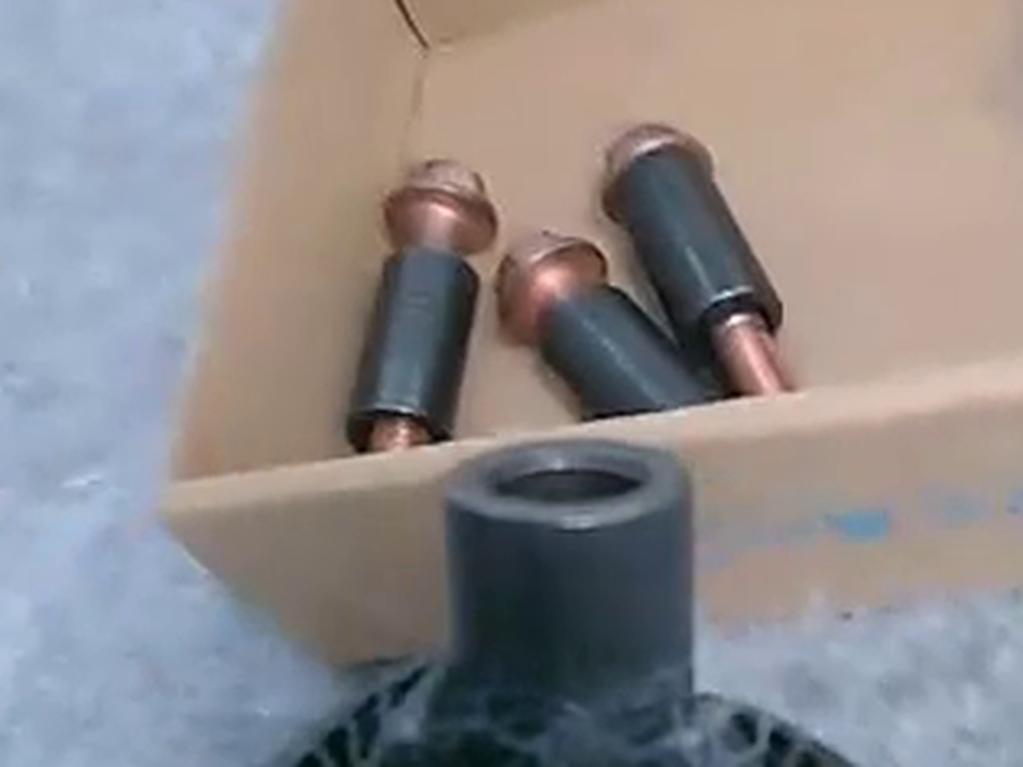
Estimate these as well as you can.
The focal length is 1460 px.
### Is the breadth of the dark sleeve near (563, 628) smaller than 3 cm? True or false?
true

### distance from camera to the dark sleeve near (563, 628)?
approximately 3.7 in

